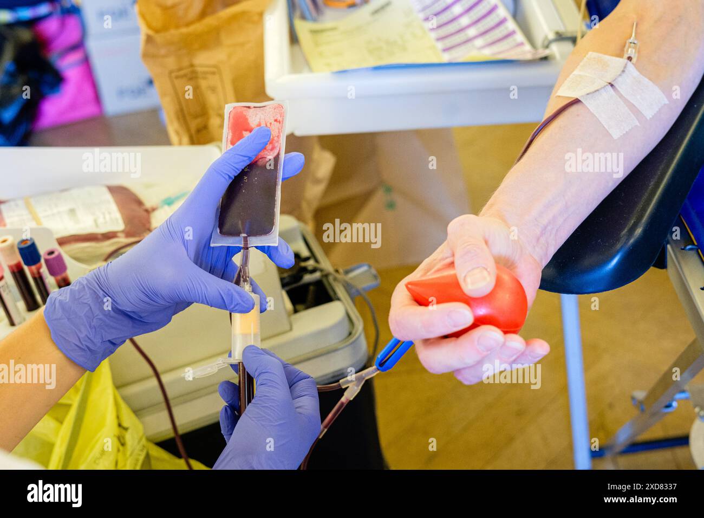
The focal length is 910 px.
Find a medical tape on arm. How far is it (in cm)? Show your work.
Position in the image: (605, 96)
Edges: (572, 73), (657, 111)
Size in pixels = √((657 - 572)² + (111 - 73)²) = 93 px
Actual size ≈ 7.9 cm
Depth = focal length × actual size / size in pixels = 910 × 7.9 / 93 = 77.3 cm
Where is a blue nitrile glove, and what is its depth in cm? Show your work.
Position in the image: (162, 271)
Edges: (63, 351), (301, 156)
Size in pixels = √((301 - 63)² + (351 - 156)²) = 308 px
Actual size ≈ 25.4 cm
Depth = focal length × actual size / size in pixels = 910 × 25.4 / 308 = 75.0 cm
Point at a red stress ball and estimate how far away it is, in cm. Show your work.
Position in the image: (483, 308)
Edges: (405, 285), (527, 309)
Size in pixels = √((527 - 405)² + (309 - 285)²) = 124 px
Actual size ≈ 8.5 cm
Depth = focal length × actual size / size in pixels = 910 × 8.5 / 124 = 62.4 cm
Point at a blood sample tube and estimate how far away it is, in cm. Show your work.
Position in the image: (34, 266)
Edges: (24, 239), (46, 303)
Size in pixels = √((46 - 24)² + (303 - 239)²) = 68 px
Actual size ≈ 5.9 cm
Depth = focal length × actual size / size in pixels = 910 × 5.9 / 68 = 79.0 cm
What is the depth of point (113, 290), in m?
0.75
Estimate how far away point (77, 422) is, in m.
0.79
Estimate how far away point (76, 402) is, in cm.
78.3
